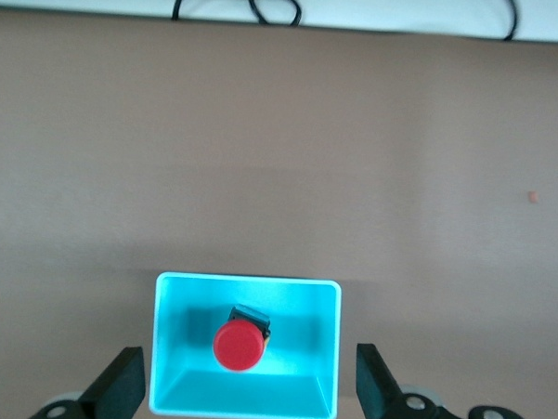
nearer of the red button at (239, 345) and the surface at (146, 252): the red button at (239, 345)
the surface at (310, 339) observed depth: 34.8 centimeters
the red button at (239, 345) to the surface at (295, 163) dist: 17.8 centimeters
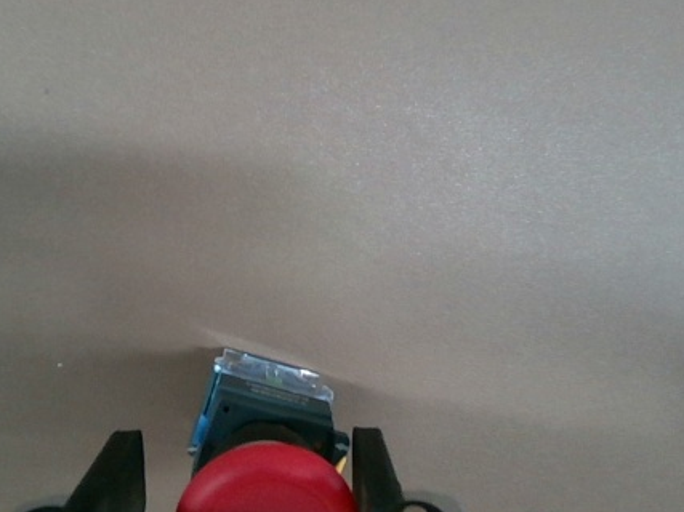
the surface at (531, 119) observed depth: 20.6 centimeters
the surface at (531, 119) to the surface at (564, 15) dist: 3.4 centimeters
